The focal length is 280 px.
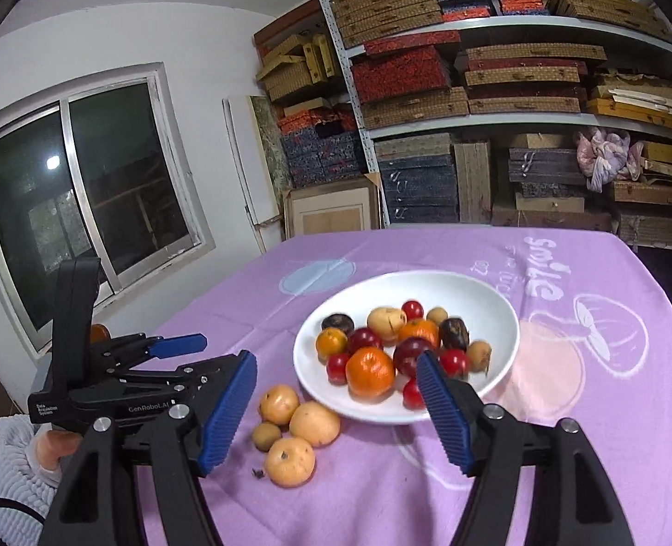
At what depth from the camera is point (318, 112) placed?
1604mm

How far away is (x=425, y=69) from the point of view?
3.051 ft

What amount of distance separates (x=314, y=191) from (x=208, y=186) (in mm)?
599

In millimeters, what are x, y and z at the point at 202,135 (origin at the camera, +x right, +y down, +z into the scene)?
(-738, -768, 1321)

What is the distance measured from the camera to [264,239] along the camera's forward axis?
171.8cm

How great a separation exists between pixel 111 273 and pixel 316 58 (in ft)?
5.223

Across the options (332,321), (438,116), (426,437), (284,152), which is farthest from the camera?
(284,152)

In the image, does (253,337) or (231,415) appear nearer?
(231,415)

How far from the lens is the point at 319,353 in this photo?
1.038 feet

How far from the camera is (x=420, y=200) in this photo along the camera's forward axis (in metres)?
1.371

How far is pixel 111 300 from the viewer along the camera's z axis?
1.026 metres

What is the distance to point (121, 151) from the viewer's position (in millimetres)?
1055

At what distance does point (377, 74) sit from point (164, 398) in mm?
1364

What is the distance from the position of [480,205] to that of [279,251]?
0.986 metres

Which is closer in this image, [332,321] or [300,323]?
[332,321]

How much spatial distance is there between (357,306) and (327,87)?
1619 mm

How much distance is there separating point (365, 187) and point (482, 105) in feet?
2.354

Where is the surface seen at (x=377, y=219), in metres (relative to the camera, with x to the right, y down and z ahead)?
(0.213, -0.274, 1.426)

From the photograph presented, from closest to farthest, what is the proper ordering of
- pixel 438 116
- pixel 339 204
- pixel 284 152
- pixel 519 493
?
pixel 519 493, pixel 438 116, pixel 339 204, pixel 284 152

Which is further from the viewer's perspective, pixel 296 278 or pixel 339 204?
pixel 339 204

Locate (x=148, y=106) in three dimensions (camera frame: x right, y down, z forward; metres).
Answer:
(-1.019, -0.922, 1.098)

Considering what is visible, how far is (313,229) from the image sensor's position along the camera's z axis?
163.4 centimetres

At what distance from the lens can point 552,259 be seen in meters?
0.408
